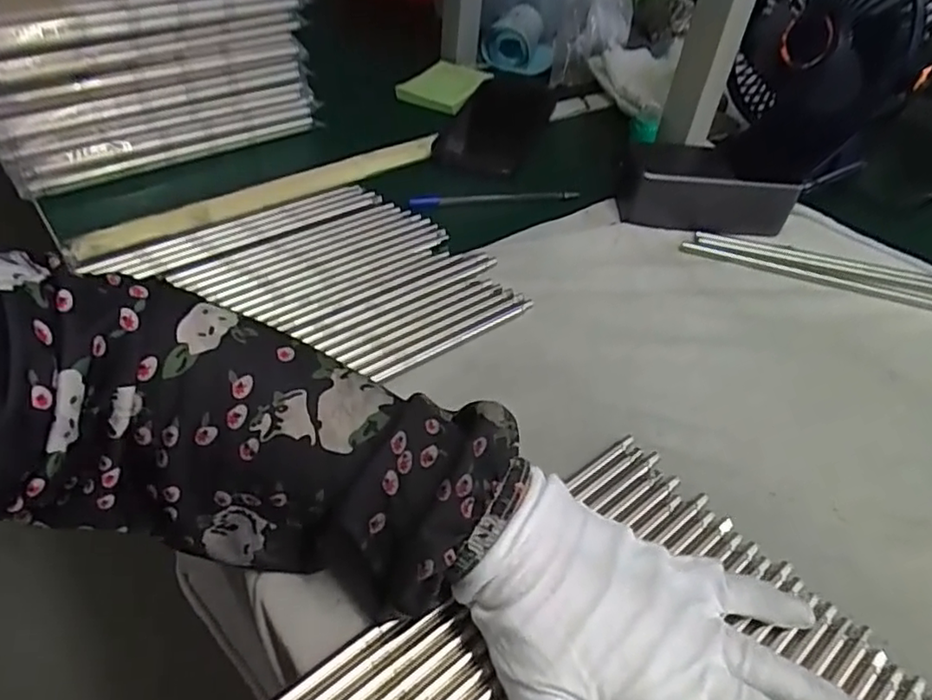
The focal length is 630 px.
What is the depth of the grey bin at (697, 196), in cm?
50.9
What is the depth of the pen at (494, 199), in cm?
50.8
